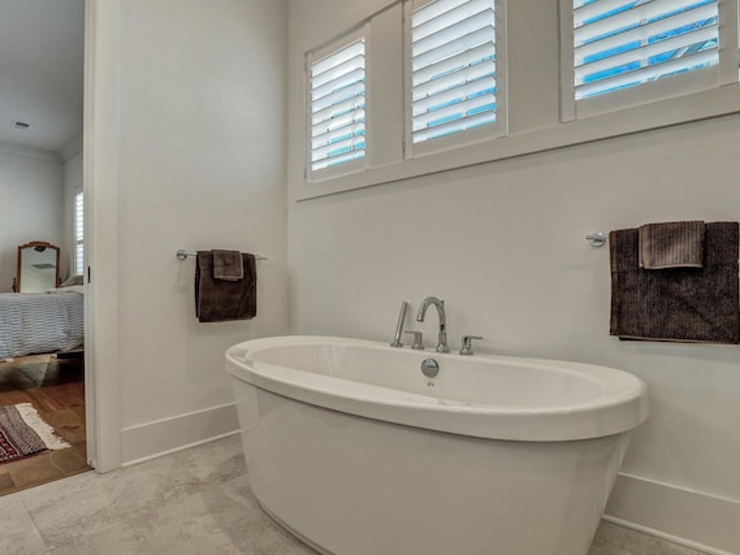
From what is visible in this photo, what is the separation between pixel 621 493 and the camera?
4.83 feet

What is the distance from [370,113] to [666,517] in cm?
216

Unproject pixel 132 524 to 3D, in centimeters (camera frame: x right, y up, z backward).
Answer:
(-86, -89, -143)

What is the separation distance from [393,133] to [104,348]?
5.83ft

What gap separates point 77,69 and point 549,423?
4801 millimetres

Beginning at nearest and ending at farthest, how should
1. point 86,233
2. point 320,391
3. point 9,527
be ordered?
point 320,391
point 9,527
point 86,233

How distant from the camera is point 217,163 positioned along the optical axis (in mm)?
2321

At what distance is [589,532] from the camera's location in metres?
1.05

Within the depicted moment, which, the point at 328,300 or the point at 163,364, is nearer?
the point at 163,364

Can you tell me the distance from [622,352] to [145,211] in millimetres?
2213

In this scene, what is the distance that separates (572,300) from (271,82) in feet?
7.31

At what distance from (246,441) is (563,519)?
1078mm

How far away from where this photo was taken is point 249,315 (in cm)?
238

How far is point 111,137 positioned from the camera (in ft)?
6.17

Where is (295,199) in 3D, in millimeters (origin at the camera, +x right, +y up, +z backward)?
(-492, 515, -2640)

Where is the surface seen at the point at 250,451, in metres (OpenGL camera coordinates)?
(-0.45, -0.65, -1.49)

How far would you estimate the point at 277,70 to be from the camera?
2.64 m

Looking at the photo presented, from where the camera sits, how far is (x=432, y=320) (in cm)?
199

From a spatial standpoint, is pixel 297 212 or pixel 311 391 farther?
pixel 297 212

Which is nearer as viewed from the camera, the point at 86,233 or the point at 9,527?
the point at 9,527

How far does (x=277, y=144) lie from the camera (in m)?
2.65

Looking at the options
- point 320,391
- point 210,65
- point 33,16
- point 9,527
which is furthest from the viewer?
point 33,16

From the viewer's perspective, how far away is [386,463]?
106 cm
